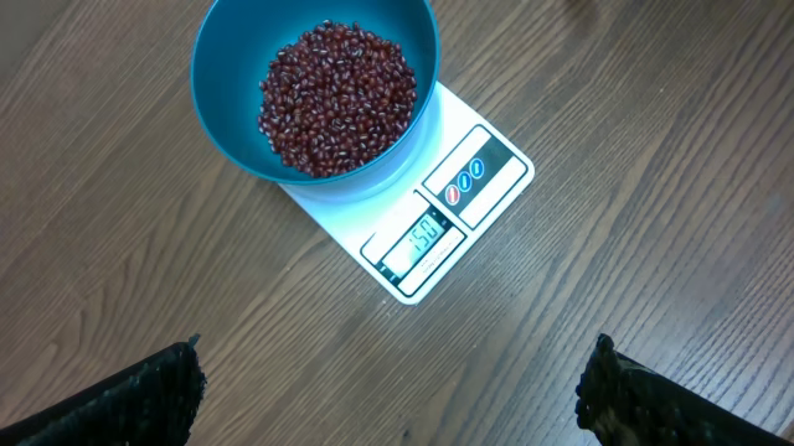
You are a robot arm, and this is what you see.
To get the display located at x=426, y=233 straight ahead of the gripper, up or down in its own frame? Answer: down
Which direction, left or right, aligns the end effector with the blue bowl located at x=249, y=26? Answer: left
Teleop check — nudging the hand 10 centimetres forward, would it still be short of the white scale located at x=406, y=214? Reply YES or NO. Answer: YES
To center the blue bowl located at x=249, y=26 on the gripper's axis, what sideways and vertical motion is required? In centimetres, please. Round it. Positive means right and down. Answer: [-11, -7]
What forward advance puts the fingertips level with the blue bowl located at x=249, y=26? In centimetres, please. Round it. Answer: 26
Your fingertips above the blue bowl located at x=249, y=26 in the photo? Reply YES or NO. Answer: NO
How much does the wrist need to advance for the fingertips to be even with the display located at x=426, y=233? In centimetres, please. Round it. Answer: 21
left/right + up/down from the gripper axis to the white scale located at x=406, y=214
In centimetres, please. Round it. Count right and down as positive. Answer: [1, 6]
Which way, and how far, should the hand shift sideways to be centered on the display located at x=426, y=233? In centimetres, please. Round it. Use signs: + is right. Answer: 2
